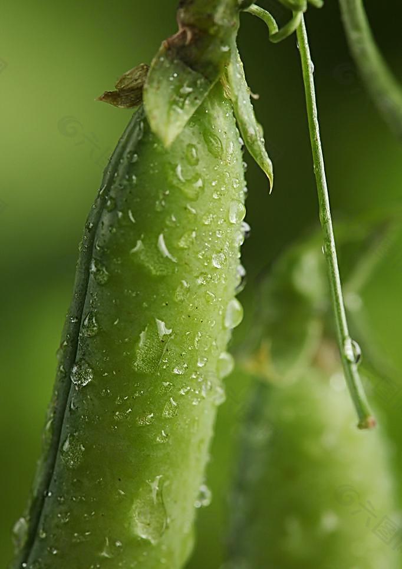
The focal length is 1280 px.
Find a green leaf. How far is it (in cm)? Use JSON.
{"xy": [246, 114], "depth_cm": 11.0}
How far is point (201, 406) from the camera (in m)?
0.118
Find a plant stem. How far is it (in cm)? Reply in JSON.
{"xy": [329, 242], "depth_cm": 11.2}
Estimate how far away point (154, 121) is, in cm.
10.7
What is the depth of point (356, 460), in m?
0.159
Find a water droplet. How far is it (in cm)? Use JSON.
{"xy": [150, 512], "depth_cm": 11.8}
